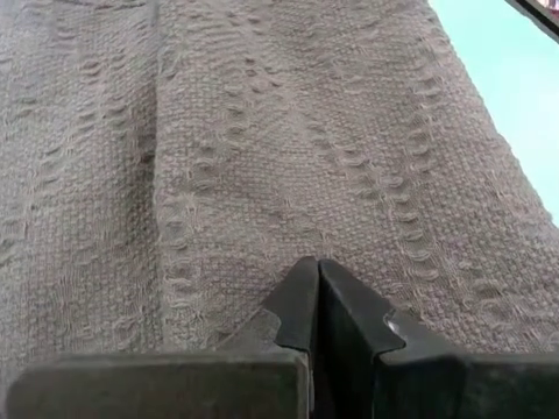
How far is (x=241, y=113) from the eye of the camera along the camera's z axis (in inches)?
5.54

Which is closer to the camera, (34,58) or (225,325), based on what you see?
(225,325)

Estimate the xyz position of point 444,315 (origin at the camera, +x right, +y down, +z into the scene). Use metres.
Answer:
(0.048, 0.031, 0.109)

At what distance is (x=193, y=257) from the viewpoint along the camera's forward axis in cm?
11.5

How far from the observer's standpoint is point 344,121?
146 mm

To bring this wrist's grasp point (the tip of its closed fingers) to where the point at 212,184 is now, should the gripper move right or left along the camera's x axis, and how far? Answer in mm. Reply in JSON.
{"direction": "left", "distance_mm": 33}

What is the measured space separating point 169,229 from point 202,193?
0.053ft

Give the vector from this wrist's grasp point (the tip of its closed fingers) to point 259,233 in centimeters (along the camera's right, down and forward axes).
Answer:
(-1.7, -1.2, 1.3)

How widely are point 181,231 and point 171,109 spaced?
4.7 cm

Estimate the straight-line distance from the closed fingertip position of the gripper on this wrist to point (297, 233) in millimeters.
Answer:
20

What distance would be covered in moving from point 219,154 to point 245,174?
0.01 metres

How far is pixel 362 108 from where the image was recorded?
0.15 meters

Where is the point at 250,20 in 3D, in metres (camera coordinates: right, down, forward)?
(-0.013, -0.084, 0.167)

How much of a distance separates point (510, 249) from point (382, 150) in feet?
0.17

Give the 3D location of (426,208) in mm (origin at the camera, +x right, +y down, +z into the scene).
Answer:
(49, 0, 126)

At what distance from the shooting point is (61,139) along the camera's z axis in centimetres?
14.5

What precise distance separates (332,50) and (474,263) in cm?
10.5

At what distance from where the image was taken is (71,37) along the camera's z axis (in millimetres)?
176

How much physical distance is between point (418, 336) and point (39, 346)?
0.11 meters

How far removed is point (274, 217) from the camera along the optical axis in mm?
126

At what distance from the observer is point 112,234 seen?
129mm

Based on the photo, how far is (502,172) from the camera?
0.13 metres

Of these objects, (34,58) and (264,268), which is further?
(34,58)

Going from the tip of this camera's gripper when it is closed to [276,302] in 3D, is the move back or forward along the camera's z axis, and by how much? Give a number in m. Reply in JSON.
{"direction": "back", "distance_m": 0.032}
